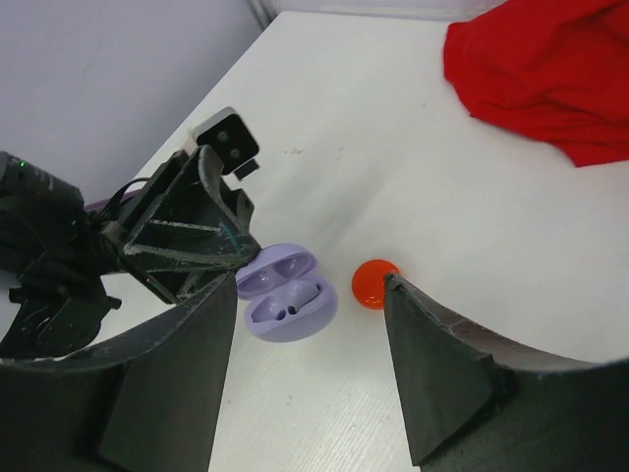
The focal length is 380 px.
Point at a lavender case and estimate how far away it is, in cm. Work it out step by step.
Location: (293, 304)
Endpoints: (270, 246), (301, 338)
Size in the image = √((301 - 270)² + (338 - 246)²) = 97 px
Actual size ≈ 5.1 cm
Depth = focal length × actual size / size in the image = 380 × 5.1 / 97 = 20.0 cm
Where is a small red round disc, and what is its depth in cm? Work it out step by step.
Location: (368, 280)
Endpoints: (362, 304), (383, 260)
Size in the image = √((383 - 362)² + (304 - 260)²) = 49 px
Actual size ≈ 4.6 cm
Depth = focal length × actual size / size in the image = 380 × 4.6 / 49 = 35.7 cm
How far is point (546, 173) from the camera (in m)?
0.36
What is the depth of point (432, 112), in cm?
45.5
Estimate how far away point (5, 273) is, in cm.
25.9
